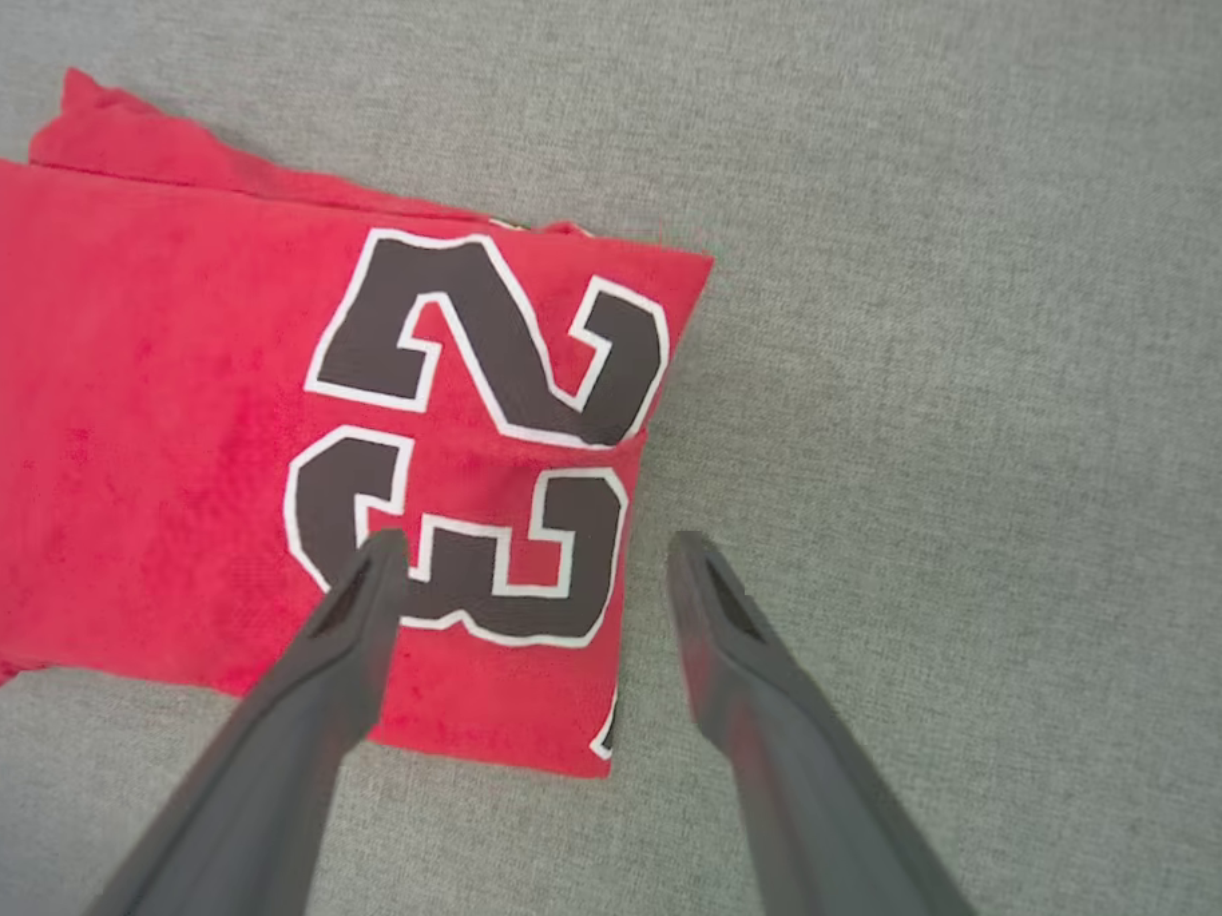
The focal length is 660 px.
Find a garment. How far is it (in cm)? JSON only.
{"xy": [225, 376], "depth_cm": 15.7}
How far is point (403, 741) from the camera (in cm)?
17.1
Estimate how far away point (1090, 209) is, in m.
0.166
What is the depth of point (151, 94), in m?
0.215
